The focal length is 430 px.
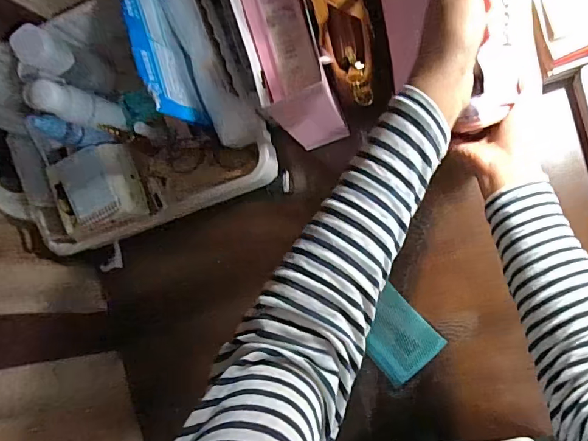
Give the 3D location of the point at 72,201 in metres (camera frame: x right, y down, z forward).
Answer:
(-0.301, -0.020, 0.661)

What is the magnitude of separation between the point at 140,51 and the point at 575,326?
1.691 ft

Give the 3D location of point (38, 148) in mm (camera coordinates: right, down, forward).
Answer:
(-367, -98, 719)

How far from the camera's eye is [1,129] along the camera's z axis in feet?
2.28

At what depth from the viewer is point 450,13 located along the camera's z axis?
312 mm

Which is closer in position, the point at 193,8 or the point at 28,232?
the point at 193,8

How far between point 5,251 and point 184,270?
0.26 m

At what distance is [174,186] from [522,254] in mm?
481

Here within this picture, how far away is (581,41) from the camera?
54.3cm

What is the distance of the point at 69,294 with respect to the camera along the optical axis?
2.440 ft

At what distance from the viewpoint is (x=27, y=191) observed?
692 millimetres

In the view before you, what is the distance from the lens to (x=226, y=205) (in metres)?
0.82

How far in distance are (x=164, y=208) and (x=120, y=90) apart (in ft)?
0.58

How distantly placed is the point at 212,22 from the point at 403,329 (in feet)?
1.57

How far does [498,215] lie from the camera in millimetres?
392

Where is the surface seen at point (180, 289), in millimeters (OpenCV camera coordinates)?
(-202, 132, 820)

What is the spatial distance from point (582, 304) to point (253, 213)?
0.60 metres

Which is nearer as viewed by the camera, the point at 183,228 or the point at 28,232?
the point at 28,232

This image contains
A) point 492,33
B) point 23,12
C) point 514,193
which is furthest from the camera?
point 23,12

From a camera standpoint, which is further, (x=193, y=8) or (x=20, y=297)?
(x=20, y=297)

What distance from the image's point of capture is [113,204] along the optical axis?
0.66 metres

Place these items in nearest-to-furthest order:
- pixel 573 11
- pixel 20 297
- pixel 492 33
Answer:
pixel 492 33 < pixel 573 11 < pixel 20 297

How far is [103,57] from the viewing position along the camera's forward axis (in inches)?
26.73
